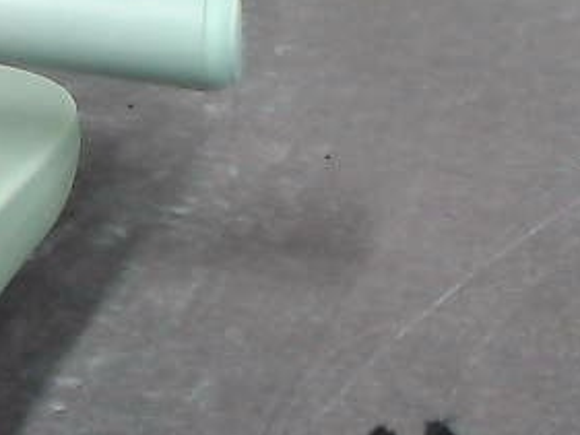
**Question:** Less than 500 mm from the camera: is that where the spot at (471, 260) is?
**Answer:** Yes

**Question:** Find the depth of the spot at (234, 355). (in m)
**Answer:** 0.321 m

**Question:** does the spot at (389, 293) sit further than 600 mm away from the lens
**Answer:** No

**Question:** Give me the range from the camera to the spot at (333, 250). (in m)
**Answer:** 0.377 m

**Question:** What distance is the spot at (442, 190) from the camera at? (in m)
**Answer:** 0.421 m

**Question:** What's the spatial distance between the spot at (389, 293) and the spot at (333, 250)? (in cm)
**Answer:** 3.5 cm

